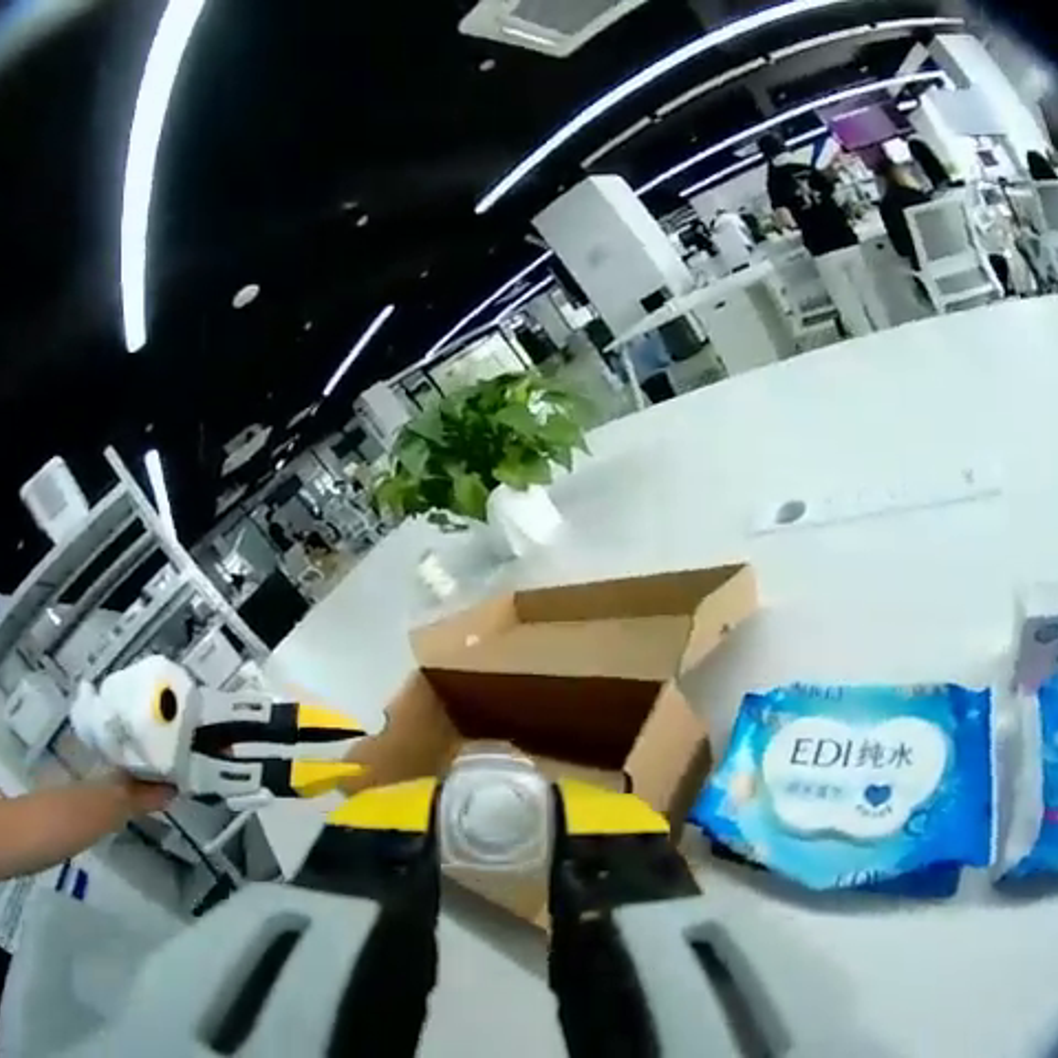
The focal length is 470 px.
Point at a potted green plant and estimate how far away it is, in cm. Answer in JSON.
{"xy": [479, 452], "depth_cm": 69.4}
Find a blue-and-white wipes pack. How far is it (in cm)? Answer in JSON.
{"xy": [849, 783], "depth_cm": 16.8}
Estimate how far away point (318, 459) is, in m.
6.090
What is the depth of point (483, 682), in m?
0.400
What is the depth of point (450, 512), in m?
0.765
